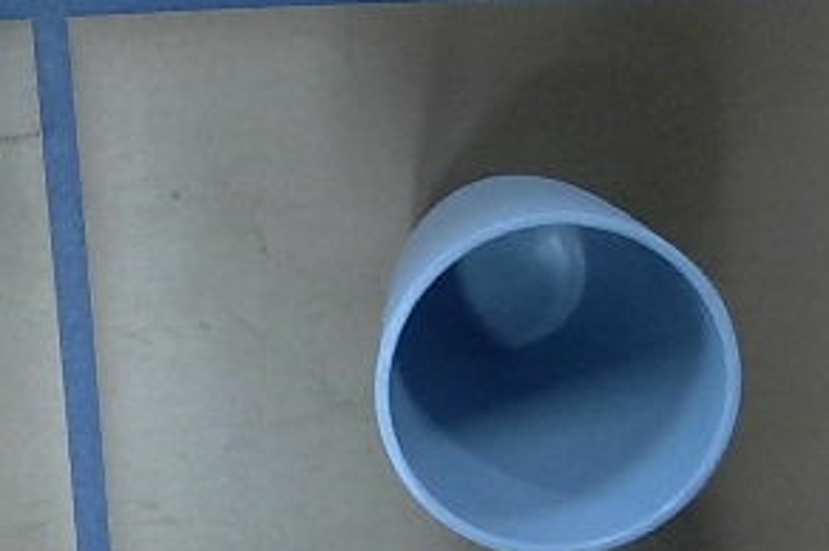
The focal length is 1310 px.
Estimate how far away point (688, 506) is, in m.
0.405
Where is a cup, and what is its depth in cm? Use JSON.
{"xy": [557, 353], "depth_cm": 38.3}
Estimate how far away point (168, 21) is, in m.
0.371
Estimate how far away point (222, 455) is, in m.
0.400
